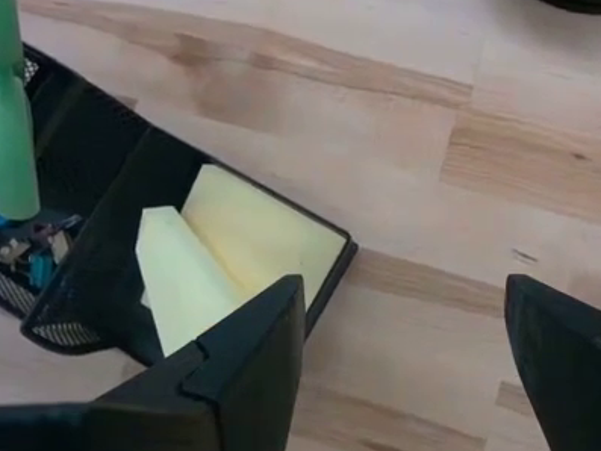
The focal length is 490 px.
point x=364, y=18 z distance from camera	0.270 m.
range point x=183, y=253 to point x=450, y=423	0.148 m.
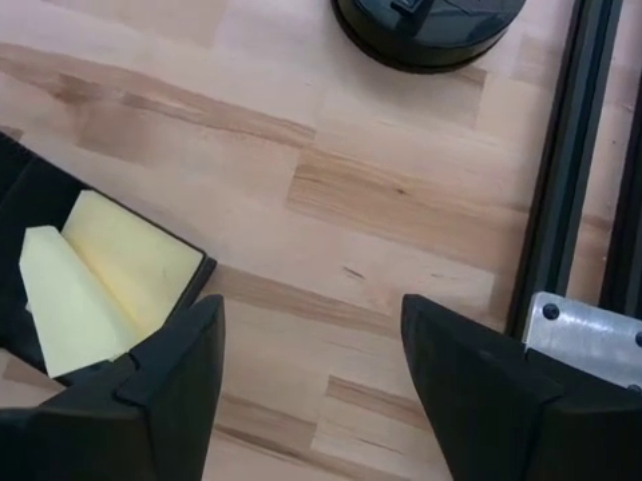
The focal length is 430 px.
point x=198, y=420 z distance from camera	0.079 m.
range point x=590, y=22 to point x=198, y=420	0.343 m.
